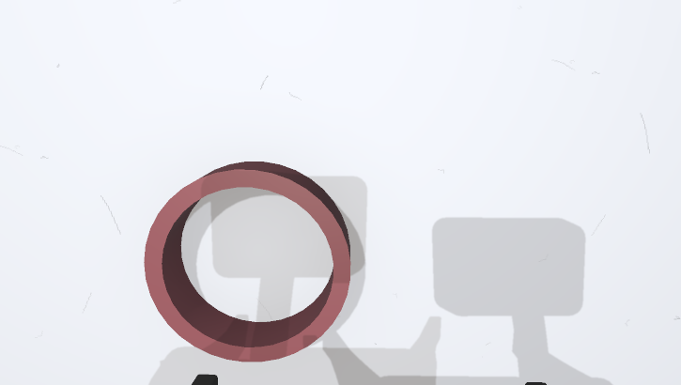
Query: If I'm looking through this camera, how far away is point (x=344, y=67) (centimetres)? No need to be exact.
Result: 21
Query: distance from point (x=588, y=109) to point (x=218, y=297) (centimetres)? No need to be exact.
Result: 20
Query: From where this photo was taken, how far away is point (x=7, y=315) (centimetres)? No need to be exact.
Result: 24
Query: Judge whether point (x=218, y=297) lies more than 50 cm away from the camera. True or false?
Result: false
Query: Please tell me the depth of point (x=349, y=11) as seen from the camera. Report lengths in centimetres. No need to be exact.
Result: 20
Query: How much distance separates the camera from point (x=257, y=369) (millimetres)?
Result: 242
